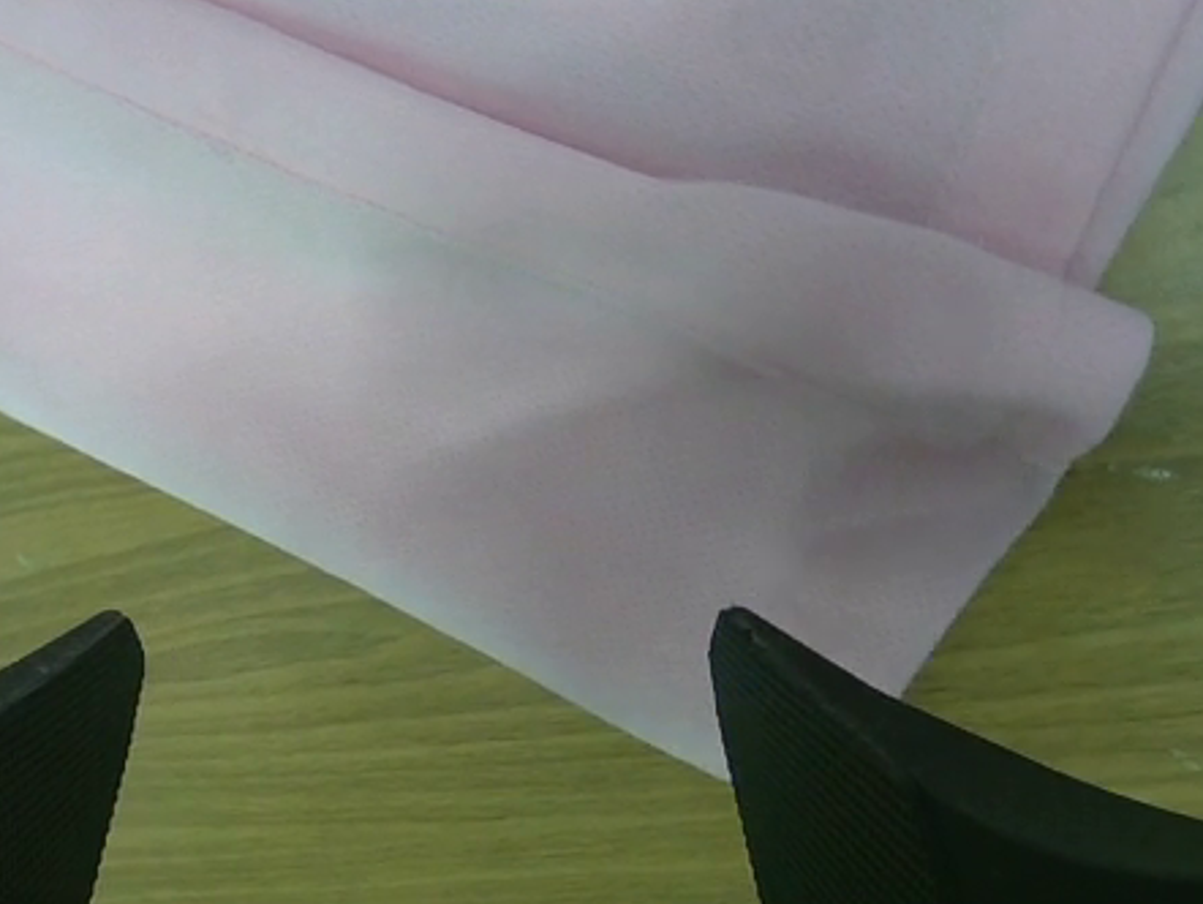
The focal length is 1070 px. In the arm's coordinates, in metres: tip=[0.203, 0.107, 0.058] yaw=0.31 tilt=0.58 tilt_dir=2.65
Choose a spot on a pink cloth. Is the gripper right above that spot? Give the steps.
Pink cloth: pixel (591, 230)
Going straight down, the gripper lands at: (538, 492)
Offset right in the image ≈ 0.008 m
Offset up in the image ≈ 0.047 m
Image right, in the arm's axes = (cos(yaw), sin(yaw)) = (cos(0.31), sin(0.31)) = (0.952, 0.305)
Image up, in the arm's axes = (-sin(yaw), cos(yaw)) = (-0.305, 0.952)
Move = offset right × image right + offset up × image up = 0.008 × (0.952, 0.305) + 0.047 × (-0.305, 0.952) = (-0.007, 0.047) m
Target = tip + move = (0.203, 0.107) + (-0.007, 0.047) = (0.196, 0.154) m
Length of the move = √((-0.007)² + 0.047²) = 0.048 m
Lined up (within 0.02 m)? 0.048 ≥ 0.02, so no
